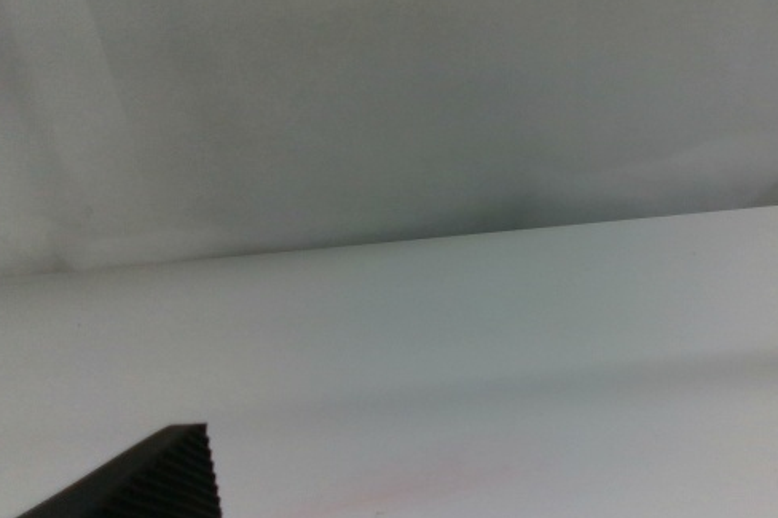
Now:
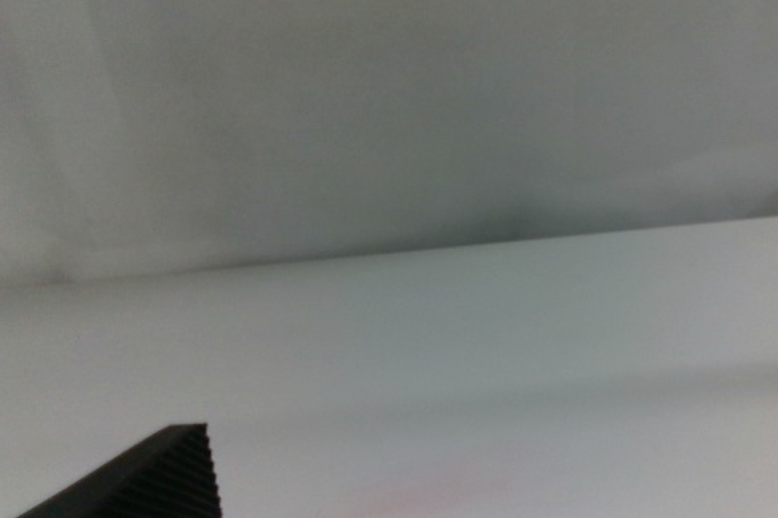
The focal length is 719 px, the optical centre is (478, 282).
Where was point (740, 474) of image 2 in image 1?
[742, 462]
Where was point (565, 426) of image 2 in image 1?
[566, 414]
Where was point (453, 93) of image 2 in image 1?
[454, 80]
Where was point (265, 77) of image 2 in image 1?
[265, 64]
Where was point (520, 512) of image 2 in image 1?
[521, 500]
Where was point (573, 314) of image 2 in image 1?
[574, 303]
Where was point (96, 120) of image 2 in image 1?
[96, 107]
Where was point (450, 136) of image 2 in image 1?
[451, 124]
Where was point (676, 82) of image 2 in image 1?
[679, 69]
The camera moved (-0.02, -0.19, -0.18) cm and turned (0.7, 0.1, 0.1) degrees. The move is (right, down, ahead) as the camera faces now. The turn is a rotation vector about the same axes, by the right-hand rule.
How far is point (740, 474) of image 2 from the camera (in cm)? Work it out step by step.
Same point in image 1: (742, 462)
Lens distortion: small
With the camera's turn undone = (742, 462) rotated by (-0.7, -0.1, -0.1) degrees = (742, 471)
Parallax in y = 471 - 474 = -3 px, too small to triangulate
Depth: about 34.3 cm
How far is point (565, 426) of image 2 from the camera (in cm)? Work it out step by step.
Same point in image 1: (566, 414)
Lens distortion: small
With the camera's turn undone = (566, 414) rotated by (-0.7, -0.1, -0.1) degrees = (565, 423)
Parallax in y = 423 - 426 = -3 px, too small to triangulate
Depth: about 38.3 cm
